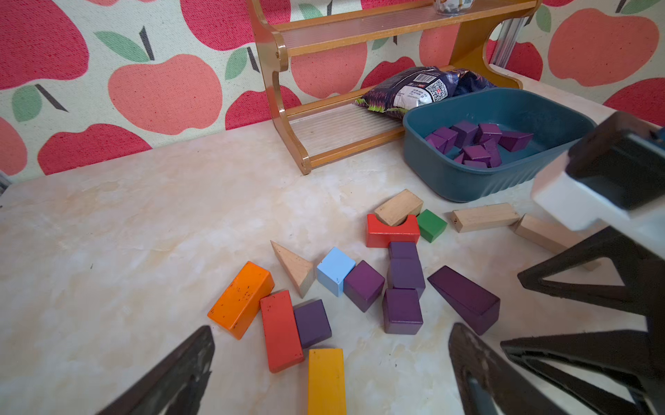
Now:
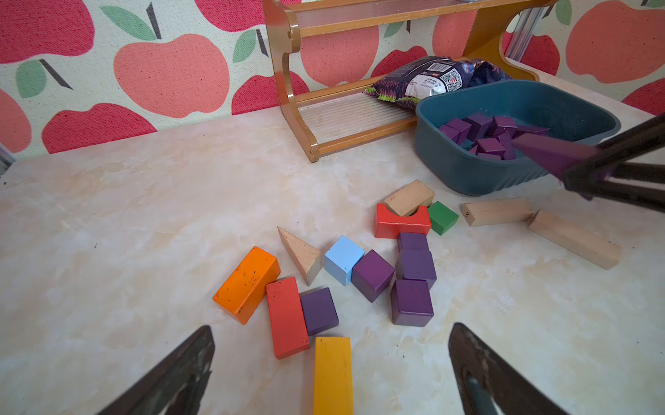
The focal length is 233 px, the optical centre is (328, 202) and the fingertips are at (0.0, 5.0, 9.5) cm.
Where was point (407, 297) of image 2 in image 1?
[397, 306]
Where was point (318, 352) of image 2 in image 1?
[311, 364]
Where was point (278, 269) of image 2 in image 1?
[272, 283]
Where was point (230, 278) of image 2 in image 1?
[225, 294]
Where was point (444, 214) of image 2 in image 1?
[433, 222]
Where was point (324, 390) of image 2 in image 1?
[317, 402]
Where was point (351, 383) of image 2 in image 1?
[344, 394]
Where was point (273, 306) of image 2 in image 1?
[267, 320]
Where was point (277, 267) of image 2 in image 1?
[270, 281]
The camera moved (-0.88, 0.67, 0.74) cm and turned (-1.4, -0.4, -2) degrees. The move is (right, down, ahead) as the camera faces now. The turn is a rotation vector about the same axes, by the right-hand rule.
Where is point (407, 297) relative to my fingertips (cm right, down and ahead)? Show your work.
In image 1: (397, 306)
Lens distortion: small
With the camera's turn undone = (397, 306) rotated by (1.4, 0.4, 2) degrees = (394, 302)
Disparity in x = 394 - 407 = -13 px
Pixels from centre = 394 - 328 = 66 px
Depth = (focal length * move right - pixels from centre * move ahead) / disparity = (233 * (-0.88) - 66 * 0.74) / (-13) = (-205.04 - 48.84) / (-13) = -253.88 / (-13) = 19.5 cm
Right of the camera ~ 6.7 cm
Down from the camera ~ 7.5 cm
Offset = (right, down, depth) - fingertips = (6.7, 7.5, 19.5) - (0.0, 5.0, 9.5) = (6.7, 2.5, 10.0) cm
Between the fingers? no
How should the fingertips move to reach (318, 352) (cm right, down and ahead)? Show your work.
In image 1: (311, 364)
Lens distortion: small, but non-square pixels can throw off triangulation
Depth ~ 18.9 cm
Right of the camera ~ -0.8 cm
Down from the camera ~ 11.4 cm
Offset = (right, down, depth) - fingertips = (-0.8, 11.4, 18.9) - (0.0, 5.0, 9.5) = (-0.8, 6.4, 9.4) cm
Between the fingers? no
